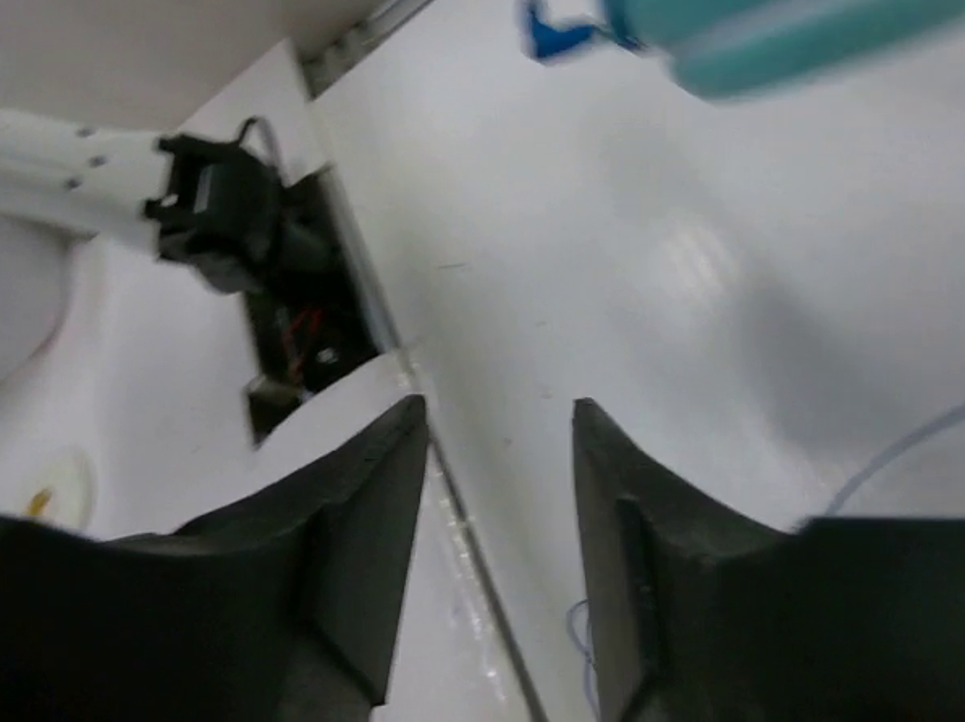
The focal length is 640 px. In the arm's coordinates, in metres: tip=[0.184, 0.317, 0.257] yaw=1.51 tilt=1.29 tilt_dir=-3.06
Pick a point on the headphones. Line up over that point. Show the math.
Headphones: at (800, 5)
Where the gripper would land: (700, 512)
Error right in the image: about 0.077 m
Error up in the image: about 0.049 m
Image right, in the arm's axes = (cos(yaw), sin(yaw)) = (cos(1.51), sin(1.51)) = (0.061, 0.998)
Image up, in the arm's axes = (-sin(yaw), cos(yaw)) = (-0.998, 0.061)
Move = error right * image right + error up * image up = 0.077 * (0.061, 0.998) + 0.049 * (-0.998, 0.061) = (-0.044, 0.080) m
New position = tip + move = (0.184, 0.317) + (-0.044, 0.080) = (0.140, 0.397) m
Distance to move = sqrt((-0.044)^2 + 0.080^2) = 0.091 m
Already lined up (within 0.02 m)? 0.091 >= 0.02, so no
